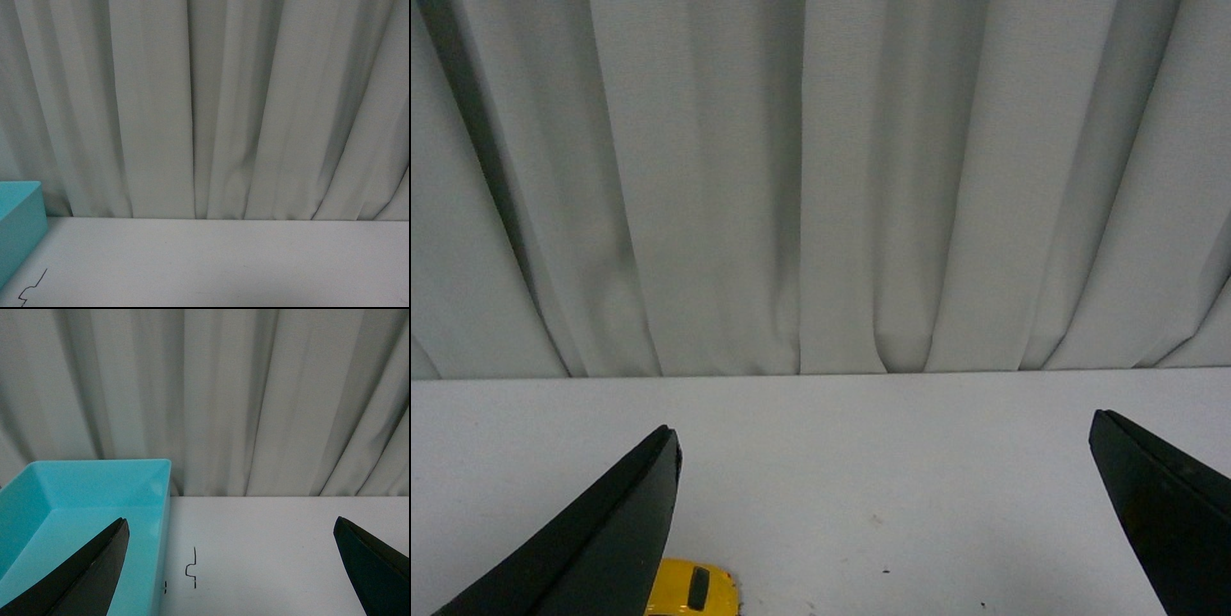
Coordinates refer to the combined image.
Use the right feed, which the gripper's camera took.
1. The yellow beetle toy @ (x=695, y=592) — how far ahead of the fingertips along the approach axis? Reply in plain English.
Along the gripper's pointing direction, the yellow beetle toy @ (x=695, y=592) lies ahead of the fingertips by 4.1 inches.
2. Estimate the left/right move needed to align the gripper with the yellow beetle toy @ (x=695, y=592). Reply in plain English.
The TCP must translate sideways to align with the yellow beetle toy @ (x=695, y=592), by 3.3 inches to the left.
